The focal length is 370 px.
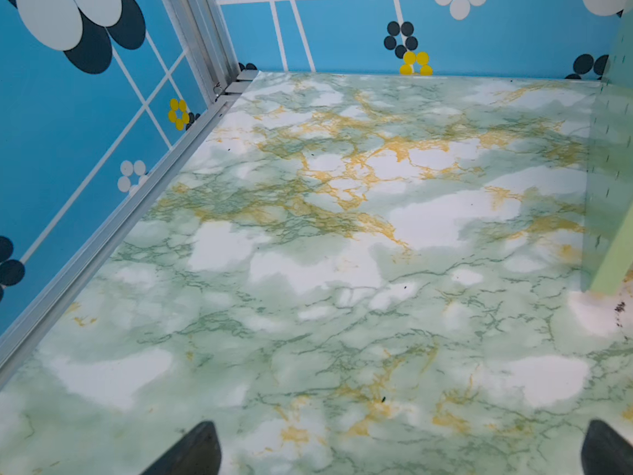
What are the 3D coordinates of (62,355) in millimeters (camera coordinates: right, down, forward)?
(-135, 60, 237)

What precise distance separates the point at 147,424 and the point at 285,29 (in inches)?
15.37

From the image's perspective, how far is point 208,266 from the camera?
0.853ft

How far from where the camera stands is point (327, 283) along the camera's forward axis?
0.760 ft

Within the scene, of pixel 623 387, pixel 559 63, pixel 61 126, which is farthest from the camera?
pixel 559 63

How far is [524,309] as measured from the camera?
0.628 feet

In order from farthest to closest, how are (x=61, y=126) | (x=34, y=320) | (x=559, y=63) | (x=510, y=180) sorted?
(x=559, y=63)
(x=61, y=126)
(x=34, y=320)
(x=510, y=180)

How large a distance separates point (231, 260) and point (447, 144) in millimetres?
191

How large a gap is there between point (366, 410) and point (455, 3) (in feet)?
1.23

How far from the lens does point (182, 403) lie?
203 mm

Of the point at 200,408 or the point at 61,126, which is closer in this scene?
the point at 200,408

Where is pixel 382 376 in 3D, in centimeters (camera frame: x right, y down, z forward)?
(3.5, 6.6, 18.7)

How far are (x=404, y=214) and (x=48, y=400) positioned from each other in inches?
8.63

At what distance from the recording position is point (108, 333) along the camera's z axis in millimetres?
241

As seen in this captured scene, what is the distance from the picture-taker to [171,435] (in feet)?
0.64

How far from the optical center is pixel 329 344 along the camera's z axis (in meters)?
0.20

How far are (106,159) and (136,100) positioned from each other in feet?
0.21

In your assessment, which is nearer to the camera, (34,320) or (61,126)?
(34,320)

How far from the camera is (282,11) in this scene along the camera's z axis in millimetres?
424

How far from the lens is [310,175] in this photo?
303 mm

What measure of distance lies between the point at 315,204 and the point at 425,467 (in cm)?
17.5

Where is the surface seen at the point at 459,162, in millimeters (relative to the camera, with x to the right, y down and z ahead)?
(116, -57, 281)
